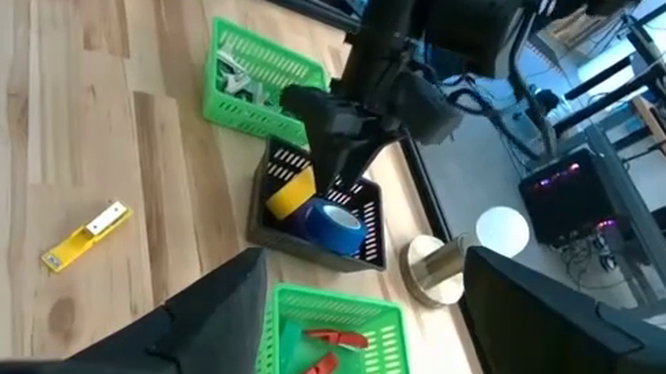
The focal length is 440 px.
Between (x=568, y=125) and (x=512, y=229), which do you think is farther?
(x=568, y=125)

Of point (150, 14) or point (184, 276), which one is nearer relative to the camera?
point (184, 276)

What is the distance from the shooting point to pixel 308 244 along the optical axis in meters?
0.428

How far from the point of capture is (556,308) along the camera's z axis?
0.238 ft

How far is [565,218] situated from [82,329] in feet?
9.120

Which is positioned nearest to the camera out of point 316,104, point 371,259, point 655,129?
point 316,104

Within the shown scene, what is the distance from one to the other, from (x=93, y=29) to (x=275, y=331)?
0.351 metres

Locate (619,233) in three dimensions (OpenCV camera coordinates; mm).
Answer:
(1800, 292, 2769)

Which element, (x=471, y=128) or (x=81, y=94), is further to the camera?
(x=471, y=128)

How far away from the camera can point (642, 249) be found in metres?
2.713

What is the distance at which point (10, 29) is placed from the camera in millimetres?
390

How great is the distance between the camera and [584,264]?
2.802 meters

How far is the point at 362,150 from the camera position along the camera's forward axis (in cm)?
44.5

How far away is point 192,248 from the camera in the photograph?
0.405m

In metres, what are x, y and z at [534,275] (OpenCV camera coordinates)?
(0.040, 0.017, 0.087)

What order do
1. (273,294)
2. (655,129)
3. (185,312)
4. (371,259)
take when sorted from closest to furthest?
(185,312), (273,294), (371,259), (655,129)

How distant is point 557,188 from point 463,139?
2.107ft

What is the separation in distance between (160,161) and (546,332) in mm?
408

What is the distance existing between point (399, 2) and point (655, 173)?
304.5 centimetres

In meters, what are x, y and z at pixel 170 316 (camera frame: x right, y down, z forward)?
(-0.026, 0.020, 0.070)

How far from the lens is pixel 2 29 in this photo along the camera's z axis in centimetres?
38.6

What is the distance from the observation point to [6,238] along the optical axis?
317 mm

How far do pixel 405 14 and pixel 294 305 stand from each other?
0.267m
